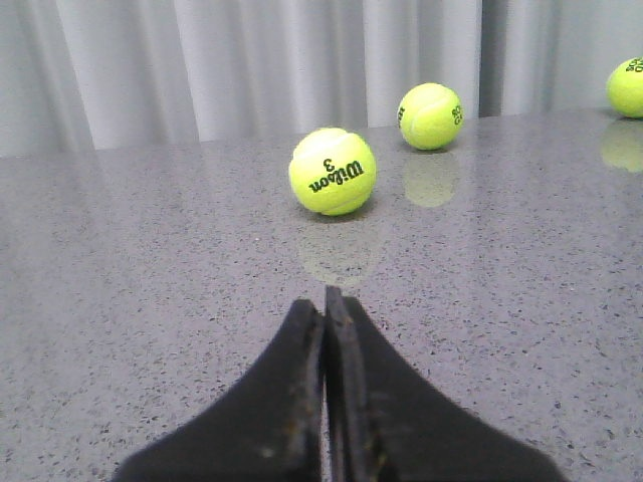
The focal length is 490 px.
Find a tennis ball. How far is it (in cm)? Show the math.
Location: (332, 171)
Edge pixels: (288, 171), (376, 171)
Apparent span = 376 − 288 = 88 px
True span ≈ 6.7 cm
Distance from the camera = focal length × true span ÷ apparent span = 490 × 6.7 ÷ 88 = 37.3 cm
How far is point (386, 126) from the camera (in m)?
0.66
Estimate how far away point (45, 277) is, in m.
0.35
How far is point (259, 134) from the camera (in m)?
0.69
